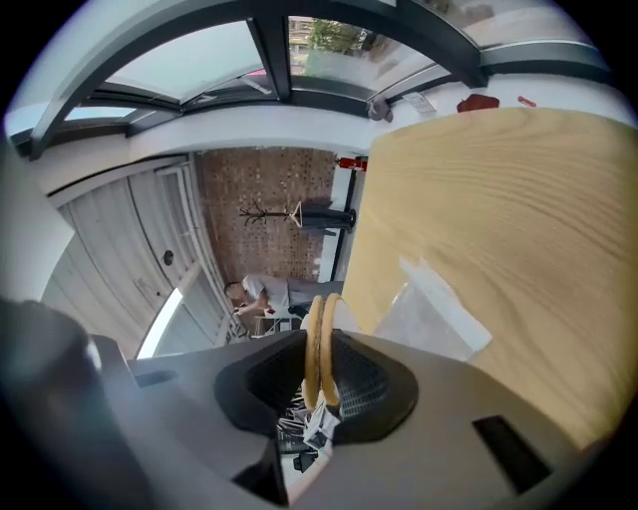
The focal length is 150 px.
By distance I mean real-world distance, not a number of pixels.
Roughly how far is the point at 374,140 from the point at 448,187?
257 mm

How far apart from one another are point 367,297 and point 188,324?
3.221 meters

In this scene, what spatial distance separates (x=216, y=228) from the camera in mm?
2345

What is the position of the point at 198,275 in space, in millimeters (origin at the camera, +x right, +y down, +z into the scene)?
(-2455, 354, 2557)

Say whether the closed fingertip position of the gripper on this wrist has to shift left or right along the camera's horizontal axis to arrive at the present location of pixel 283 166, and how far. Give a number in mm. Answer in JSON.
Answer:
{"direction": "left", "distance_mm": 529}

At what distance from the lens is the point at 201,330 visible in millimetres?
2457

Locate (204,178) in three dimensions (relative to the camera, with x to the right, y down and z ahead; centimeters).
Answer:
(-179.3, -122.7, 184.5)

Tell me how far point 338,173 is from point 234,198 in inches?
65.15

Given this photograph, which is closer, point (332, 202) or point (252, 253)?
point (332, 202)

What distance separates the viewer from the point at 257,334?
11.324ft

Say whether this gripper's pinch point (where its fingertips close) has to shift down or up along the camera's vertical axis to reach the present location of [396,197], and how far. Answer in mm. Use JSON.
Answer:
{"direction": "up", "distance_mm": 162}

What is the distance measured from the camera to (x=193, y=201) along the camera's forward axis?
1.812 metres

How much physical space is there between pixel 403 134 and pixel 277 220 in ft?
7.962

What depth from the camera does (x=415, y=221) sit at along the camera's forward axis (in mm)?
204

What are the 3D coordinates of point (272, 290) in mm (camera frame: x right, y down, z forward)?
(-537, 364, 1627)

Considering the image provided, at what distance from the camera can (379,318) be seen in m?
0.301

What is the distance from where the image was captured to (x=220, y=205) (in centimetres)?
213.8

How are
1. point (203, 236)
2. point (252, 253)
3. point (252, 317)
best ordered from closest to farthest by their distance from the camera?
point (203, 236) → point (252, 253) → point (252, 317)

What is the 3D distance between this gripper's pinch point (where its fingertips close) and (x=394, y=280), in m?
0.208

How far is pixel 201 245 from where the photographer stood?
7.077 ft

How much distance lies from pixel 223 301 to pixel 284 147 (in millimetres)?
3167

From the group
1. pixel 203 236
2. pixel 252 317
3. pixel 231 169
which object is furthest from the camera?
pixel 252 317

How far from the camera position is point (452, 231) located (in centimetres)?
14.2

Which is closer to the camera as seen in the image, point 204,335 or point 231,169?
point 231,169

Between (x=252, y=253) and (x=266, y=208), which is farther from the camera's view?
(x=252, y=253)

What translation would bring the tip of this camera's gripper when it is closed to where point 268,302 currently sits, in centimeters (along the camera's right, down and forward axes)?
(-58.1, 45.0, 151.6)

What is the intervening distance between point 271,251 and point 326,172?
1.679m
